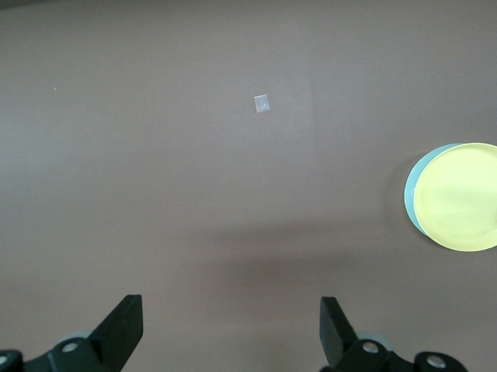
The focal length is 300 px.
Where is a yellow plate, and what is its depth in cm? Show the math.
Pixel: (456, 186)
Opposite edges: (455, 146), (455, 249)
Apparent size = 249 - 146 = 103 px
Physical size ≈ 17.3 cm
Depth = focal length × physical size / apparent size = 300 × 17.3 / 103 = 50.4 cm
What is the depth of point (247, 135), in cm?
56.2
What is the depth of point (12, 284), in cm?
66.8
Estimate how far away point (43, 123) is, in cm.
60.7
